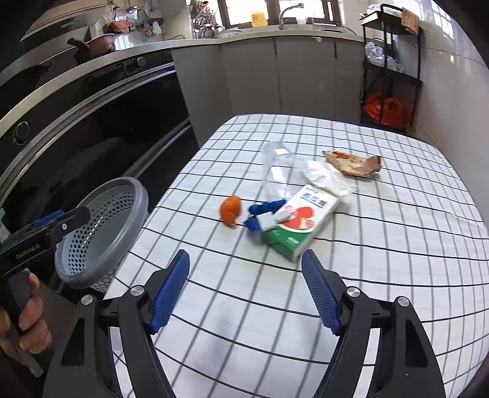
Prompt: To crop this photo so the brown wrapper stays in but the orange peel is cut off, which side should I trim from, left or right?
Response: Left

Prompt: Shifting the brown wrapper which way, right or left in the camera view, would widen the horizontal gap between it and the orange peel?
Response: Right

